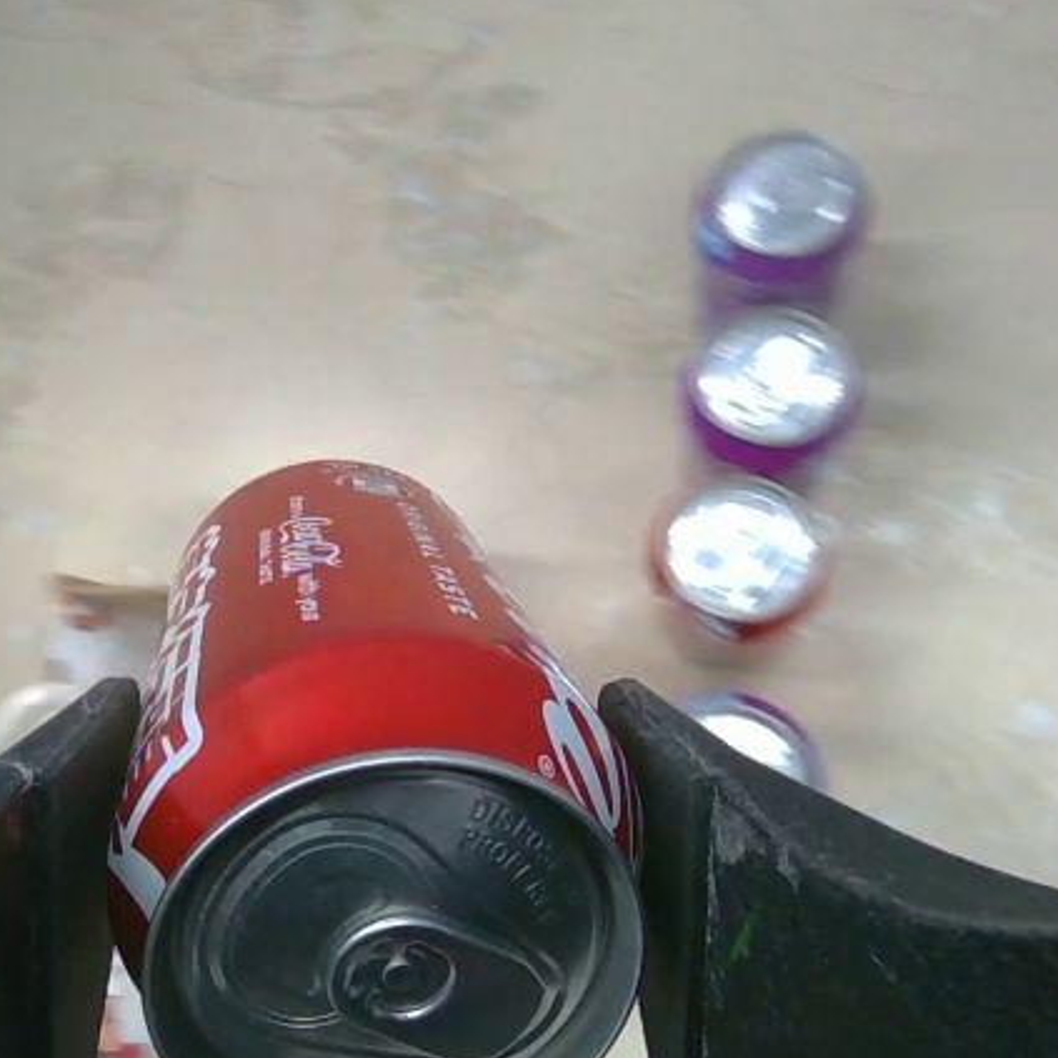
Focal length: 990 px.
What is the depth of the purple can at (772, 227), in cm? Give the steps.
Actual span ~ 6.5 cm
Edge pixels: (695, 234), (870, 219)
Span in pixels = sqrt((870 - 695)**2 + (234 - 219)**2) = 176 px
Depth = focal length * actual span / span in pixels = 990 * 6.5 / 176 = 36.6 cm
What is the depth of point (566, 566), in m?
0.494
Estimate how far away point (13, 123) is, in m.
0.655
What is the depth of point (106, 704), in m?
0.134
